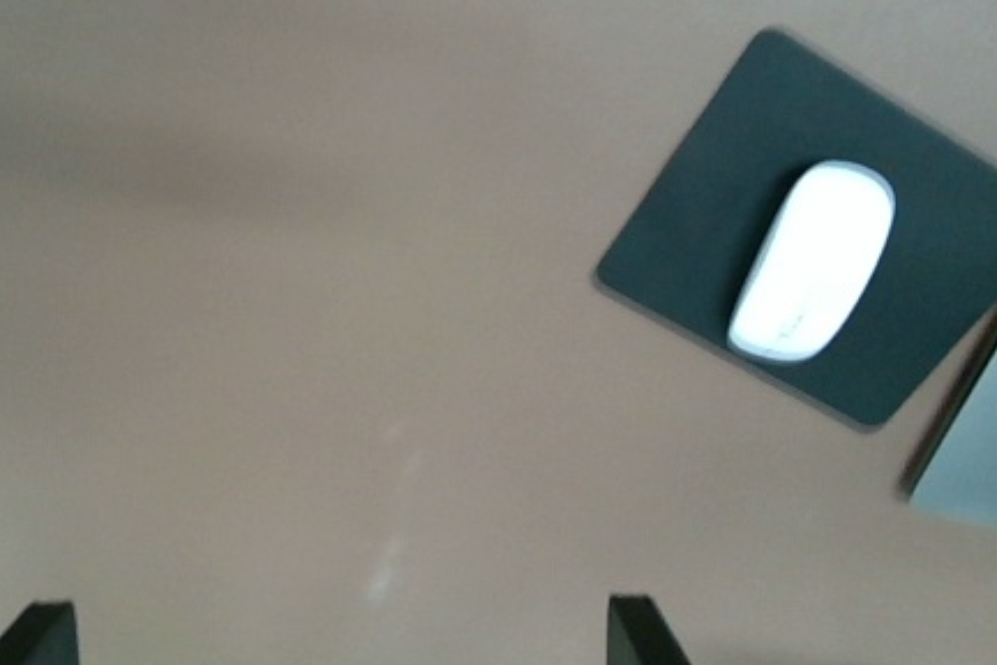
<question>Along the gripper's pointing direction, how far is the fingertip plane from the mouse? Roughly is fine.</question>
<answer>30 cm ahead.</answer>
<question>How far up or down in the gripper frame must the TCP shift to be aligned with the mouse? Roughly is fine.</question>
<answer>Should be 4 cm up.</answer>
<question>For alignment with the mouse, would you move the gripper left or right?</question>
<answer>It's right for the mouse.</answer>
